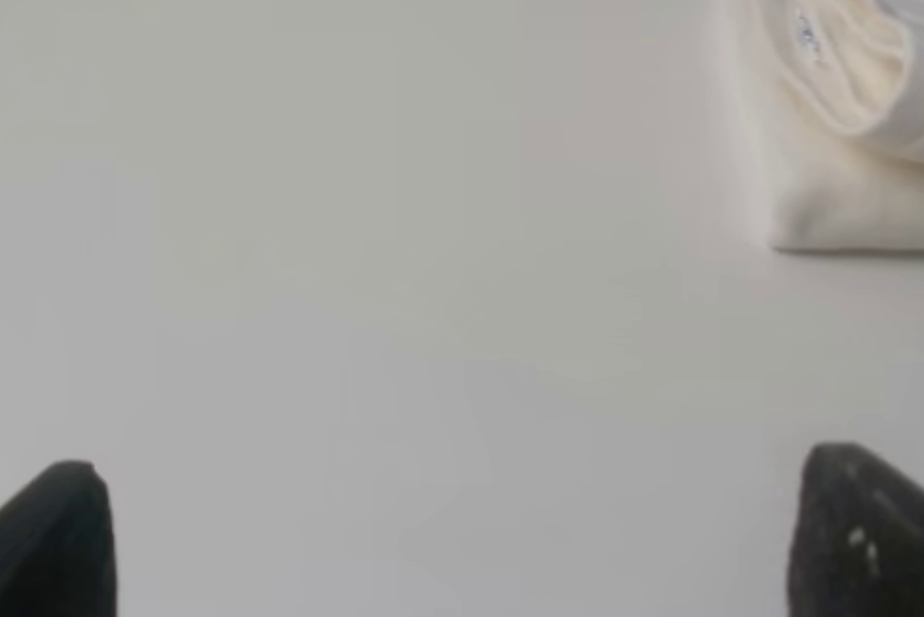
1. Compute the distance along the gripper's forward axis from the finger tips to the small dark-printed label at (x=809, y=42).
0.382 metres.
